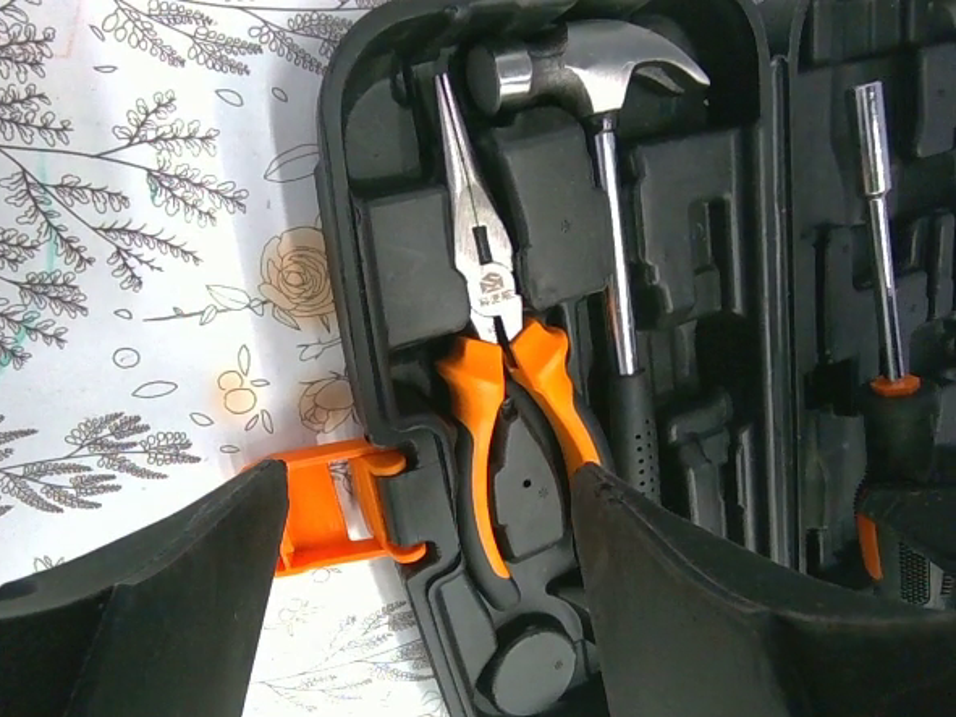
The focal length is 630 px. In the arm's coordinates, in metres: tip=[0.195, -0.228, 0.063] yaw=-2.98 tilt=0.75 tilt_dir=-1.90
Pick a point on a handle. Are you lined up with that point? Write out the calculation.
Handle: pixel (473, 371)
Going straight down, the gripper lands at: (394, 448)
Gap right in the image ≈ 0.027 m
Gap up in the image ≈ 0.018 m
Image right, in the arm's axes = (cos(yaw), sin(yaw)) = (cos(-2.98), sin(-2.98)) = (-0.987, -0.161)
Image up, in the arm's axes = (-sin(yaw), cos(yaw)) = (0.161, -0.987)
Move = gap right × image right + gap up × image up = 0.027 × (-0.987, -0.161) + 0.018 × (0.161, -0.987) = (-0.024, -0.022) m
New position = tip + move = (0.195, -0.228) + (-0.024, -0.022) = (0.171, -0.250) m
Length of the move = √((-0.024)² + (-0.022)²) = 0.033 m
Lined up (within 0.02 m)? 0.033 ≥ 0.02, so no
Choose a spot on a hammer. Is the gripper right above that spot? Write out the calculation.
Hammer: pixel (579, 65)
Going straight down, the gripper lands at: (394, 448)
Gap right in the image ≈ 0.059 m
Gap up in the image ≈ 0.103 m
Image right, in the arm's axes = (cos(yaw), sin(yaw)) = (cos(-2.98), sin(-2.98)) = (-0.987, -0.161)
Image up, in the arm's axes = (-sin(yaw), cos(yaw)) = (0.161, -0.987)
Move = gap right × image right + gap up × image up = 0.059 × (-0.987, -0.161) + 0.103 × (0.161, -0.987) = (-0.042, -0.111) m
New position = tip + move = (0.195, -0.228) + (-0.042, -0.111) = (0.153, -0.339) m
Length of the move = √((-0.042)² + (-0.111)²) = 0.119 m
Lined up (within 0.02 m)? 0.119 ≥ 0.02, so no
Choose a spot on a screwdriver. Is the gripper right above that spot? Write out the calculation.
Screwdriver: pixel (900, 403)
Going straight down, the gripper lands at: (394, 448)
Gap right in the image ≈ 0.177 m
Gap up in the image ≈ 0.000 m
Image right, in the arm's axes = (cos(yaw), sin(yaw)) = (cos(-2.98), sin(-2.98)) = (-0.987, -0.161)
Image up, in the arm's axes = (-sin(yaw), cos(yaw)) = (0.161, -0.987)
Move = gap right × image right + gap up × image up = 0.177 × (-0.987, -0.161) + 0.000 × (0.161, -0.987) = (-0.175, -0.028) m
New position = tip + move = (0.195, -0.228) + (-0.175, -0.028) = (0.020, -0.256) m
Length of the move = √((-0.175)² + (-0.028)²) = 0.177 m
Lined up (within 0.02 m)? 0.177 ≥ 0.02, so no
